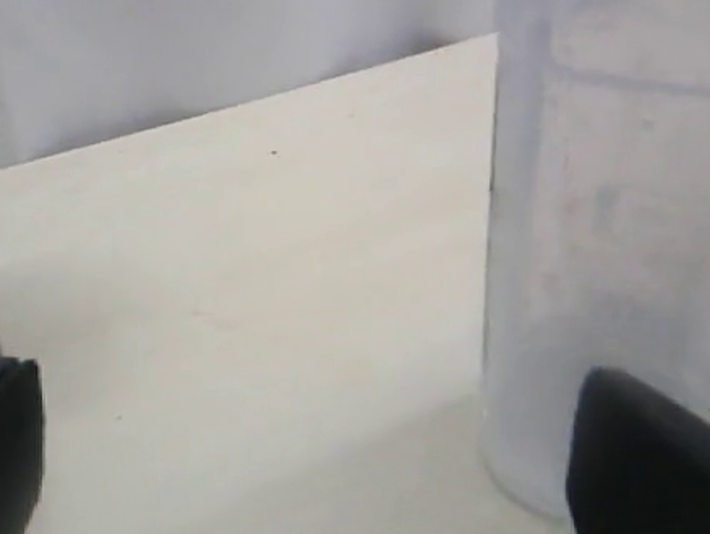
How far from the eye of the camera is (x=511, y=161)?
0.16m

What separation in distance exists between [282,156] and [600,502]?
0.912ft

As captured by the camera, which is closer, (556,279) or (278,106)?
(556,279)

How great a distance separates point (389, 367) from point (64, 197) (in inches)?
6.84

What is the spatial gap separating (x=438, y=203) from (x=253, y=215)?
0.08 meters

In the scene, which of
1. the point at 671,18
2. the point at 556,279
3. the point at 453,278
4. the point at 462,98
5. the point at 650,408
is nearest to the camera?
the point at 650,408

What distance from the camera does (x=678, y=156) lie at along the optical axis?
0.475 ft

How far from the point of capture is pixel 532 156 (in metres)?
0.16

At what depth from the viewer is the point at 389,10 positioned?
450 mm

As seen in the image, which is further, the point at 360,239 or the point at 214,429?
the point at 360,239

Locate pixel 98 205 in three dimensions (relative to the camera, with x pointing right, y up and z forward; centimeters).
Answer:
(-10.9, 2.6, 33.5)

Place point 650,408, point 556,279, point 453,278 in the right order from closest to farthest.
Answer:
point 650,408 → point 556,279 → point 453,278

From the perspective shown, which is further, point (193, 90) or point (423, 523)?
point (193, 90)

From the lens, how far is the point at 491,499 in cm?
21.4

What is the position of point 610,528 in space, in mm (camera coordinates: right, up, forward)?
(31, -32, 101)

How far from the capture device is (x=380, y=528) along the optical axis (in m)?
0.21

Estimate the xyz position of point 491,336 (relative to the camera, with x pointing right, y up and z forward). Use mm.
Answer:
(33, -17, 194)

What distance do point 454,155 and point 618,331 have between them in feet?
0.63

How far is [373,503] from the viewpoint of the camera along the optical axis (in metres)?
0.21

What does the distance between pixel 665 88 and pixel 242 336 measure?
0.17 m

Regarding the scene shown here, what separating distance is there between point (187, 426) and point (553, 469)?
0.10m

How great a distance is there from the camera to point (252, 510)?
8.38 inches

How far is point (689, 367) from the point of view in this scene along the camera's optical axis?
179 mm
